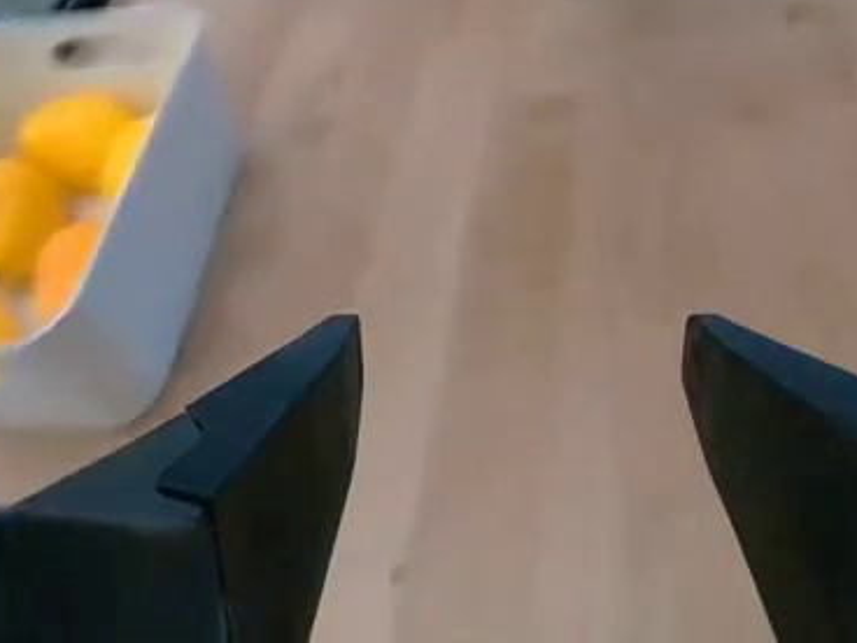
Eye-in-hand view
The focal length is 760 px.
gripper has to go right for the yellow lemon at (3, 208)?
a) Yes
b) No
b) No
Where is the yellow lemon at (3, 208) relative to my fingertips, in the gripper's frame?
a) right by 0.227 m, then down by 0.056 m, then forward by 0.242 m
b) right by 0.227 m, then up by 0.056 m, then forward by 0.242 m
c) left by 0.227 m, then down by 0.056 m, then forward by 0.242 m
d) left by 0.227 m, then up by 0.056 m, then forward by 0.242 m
c) left by 0.227 m, then down by 0.056 m, then forward by 0.242 m
